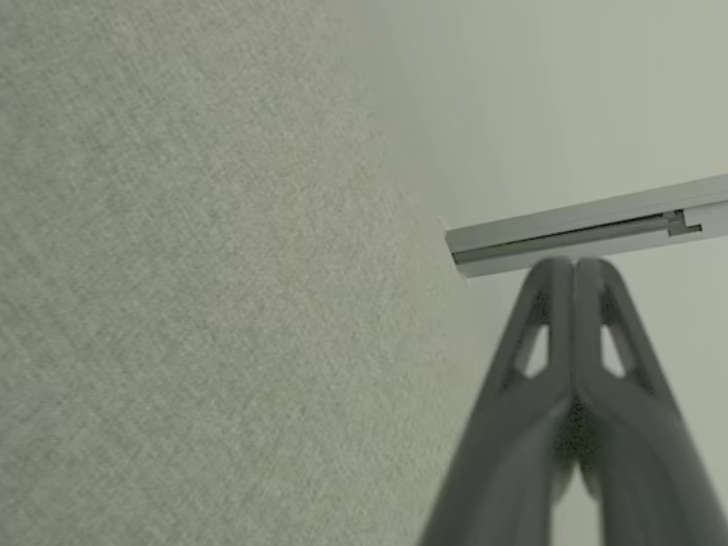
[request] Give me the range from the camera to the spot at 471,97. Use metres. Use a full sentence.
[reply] The spot at 471,97 is at a depth of 0.703 m.
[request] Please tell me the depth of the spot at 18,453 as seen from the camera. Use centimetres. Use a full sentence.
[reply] In camera coordinates, the spot at 18,453 has a depth of 19.4 cm.
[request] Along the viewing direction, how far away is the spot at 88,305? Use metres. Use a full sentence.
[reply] The z-distance from the camera to the spot at 88,305 is 0.216 m.
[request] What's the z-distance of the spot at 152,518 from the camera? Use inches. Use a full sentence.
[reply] The range from the camera to the spot at 152,518 is 8.7 in.
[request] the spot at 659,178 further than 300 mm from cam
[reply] yes
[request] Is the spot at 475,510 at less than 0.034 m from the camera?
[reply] no
